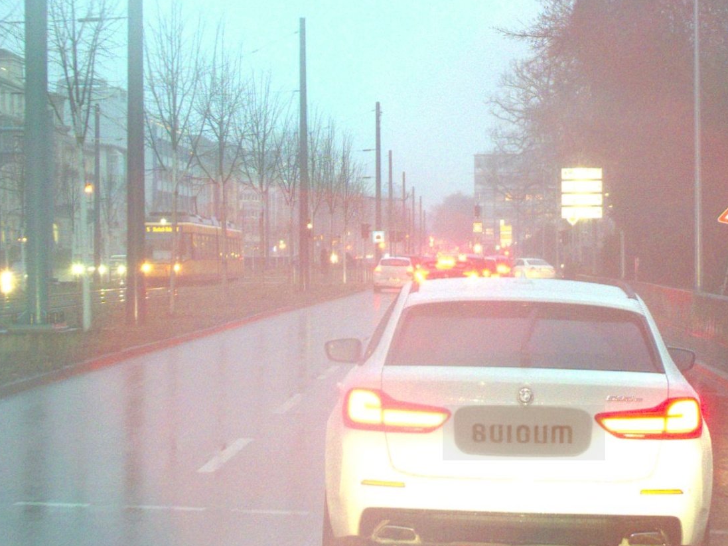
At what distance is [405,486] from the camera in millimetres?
9702

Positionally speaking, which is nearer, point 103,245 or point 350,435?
point 350,435

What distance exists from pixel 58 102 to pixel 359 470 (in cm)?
2400

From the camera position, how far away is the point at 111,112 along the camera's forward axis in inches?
1296

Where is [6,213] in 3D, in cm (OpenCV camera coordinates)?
(-510, -83, 3279)

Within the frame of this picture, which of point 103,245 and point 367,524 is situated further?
point 103,245

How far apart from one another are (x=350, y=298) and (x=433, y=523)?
3.35ft

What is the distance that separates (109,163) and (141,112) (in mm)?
862

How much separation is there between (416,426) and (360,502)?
16.2 inches

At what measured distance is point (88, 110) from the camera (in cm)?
3279

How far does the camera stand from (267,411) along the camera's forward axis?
974cm

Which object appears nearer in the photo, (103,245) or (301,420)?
(301,420)

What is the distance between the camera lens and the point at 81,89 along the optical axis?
32.8 meters

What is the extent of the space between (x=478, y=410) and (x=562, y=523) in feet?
1.95

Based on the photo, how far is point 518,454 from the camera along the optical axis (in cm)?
968

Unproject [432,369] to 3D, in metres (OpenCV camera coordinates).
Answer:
(0.29, 0.41, 9.73)

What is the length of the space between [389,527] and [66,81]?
78.9ft

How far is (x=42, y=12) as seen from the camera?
3263 centimetres

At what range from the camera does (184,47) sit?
32784mm

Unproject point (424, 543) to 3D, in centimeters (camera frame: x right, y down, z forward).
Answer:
(26, 114, 966)

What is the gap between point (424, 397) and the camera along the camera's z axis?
977 centimetres
